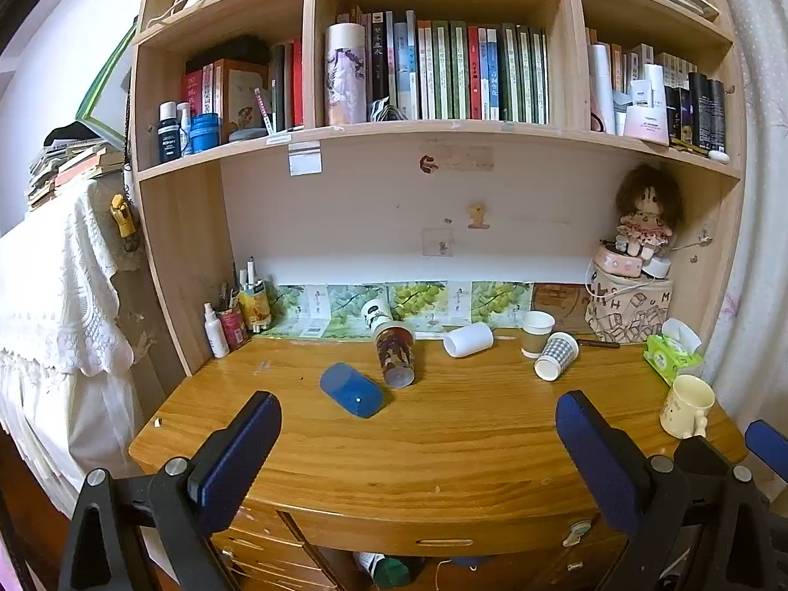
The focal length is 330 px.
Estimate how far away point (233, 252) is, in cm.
81.2
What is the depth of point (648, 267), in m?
0.650
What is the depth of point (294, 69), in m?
0.494
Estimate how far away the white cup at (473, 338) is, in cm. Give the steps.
True span ≈ 10.6 cm
Opposite edges: (445, 348), (492, 332)
Apparent span = √((492 − 445)² + (348 − 332)²) = 50 px
Distance = focal length × true span / apparent span = 330 × 10.6 / 50 = 70.0 cm
